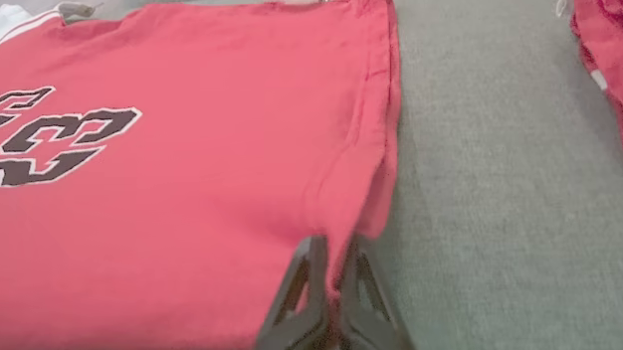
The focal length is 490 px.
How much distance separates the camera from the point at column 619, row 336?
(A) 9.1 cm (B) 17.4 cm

(B) 17.4 cm

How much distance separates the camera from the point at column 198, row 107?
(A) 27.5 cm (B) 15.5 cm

(A) 27.5 cm

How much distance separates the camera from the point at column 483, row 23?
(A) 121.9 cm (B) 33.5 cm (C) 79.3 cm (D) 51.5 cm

(B) 33.5 cm

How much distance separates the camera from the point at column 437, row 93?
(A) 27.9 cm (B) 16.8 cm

(A) 27.9 cm

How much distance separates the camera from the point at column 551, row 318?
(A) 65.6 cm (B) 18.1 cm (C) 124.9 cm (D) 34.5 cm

(B) 18.1 cm

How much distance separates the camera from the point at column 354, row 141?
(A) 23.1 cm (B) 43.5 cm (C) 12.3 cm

(A) 23.1 cm

